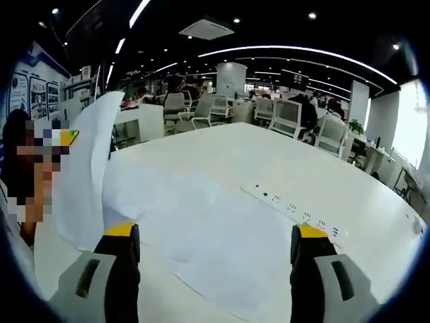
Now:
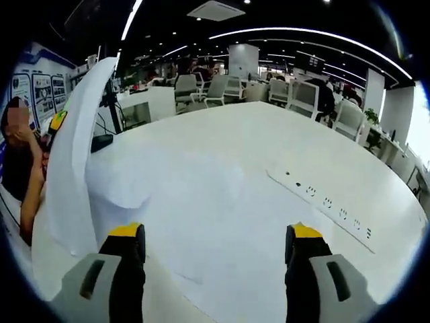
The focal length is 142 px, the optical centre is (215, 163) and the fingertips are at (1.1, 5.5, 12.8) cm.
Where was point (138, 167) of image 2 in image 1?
[135, 182]
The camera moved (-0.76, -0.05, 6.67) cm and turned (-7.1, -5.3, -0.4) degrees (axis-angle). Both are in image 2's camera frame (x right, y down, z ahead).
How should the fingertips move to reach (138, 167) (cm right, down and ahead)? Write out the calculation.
Match in image 1: (135, 182)
Lens distortion: too large to triangulate
Estimated depth ≈ 27.6 cm
Right of the camera ≈ -16.7 cm
Down from the camera ≈ 0.8 cm
From the fingertips = (right, down, depth) − fingertips = (-16.7, 0.8, 27.6) − (1.1, 5.5, 12.8) = (-17.8, -4.7, 14.8) cm
Between the fingers? no
